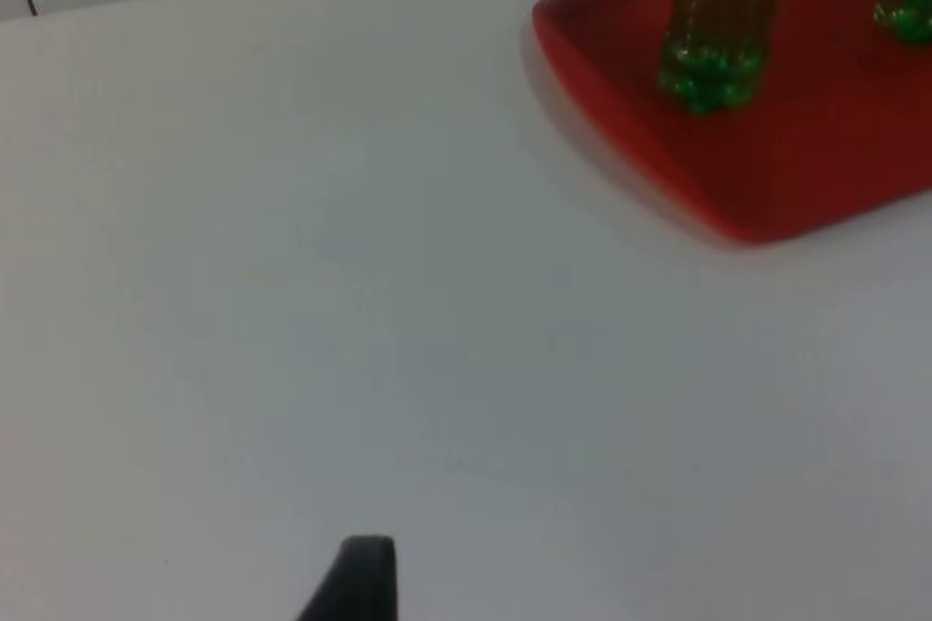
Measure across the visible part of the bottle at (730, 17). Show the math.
Physical span ≈ 5.5 cm
Edges: (673, 8), (770, 24)
Span in pixels = √((770 - 673)² + (24 - 8)²) = 98 px
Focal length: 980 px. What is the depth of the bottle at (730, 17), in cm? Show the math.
Depth = focal length × physical span / span in pixels = 980 × 5.5 / 98 = 55.0 cm
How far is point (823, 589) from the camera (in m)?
0.414
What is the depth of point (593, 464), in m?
0.455
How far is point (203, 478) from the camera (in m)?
0.455
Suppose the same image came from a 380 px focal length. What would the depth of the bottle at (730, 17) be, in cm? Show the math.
Depth = focal length × physical span / span in pixels = 380 × 5.5 / 98 = 21.3 cm
